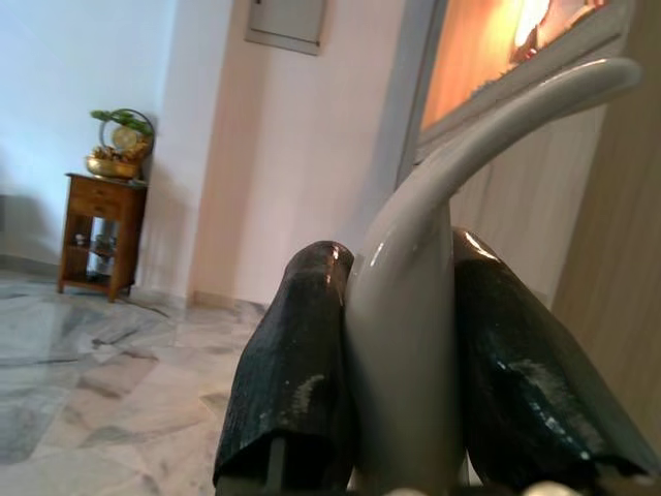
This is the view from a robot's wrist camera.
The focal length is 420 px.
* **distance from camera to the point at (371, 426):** 2.6 inches
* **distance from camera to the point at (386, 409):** 2.6 inches
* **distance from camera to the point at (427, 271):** 2.6 inches
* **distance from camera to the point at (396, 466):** 2.6 inches
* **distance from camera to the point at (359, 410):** 2.6 inches
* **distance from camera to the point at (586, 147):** 26.0 inches
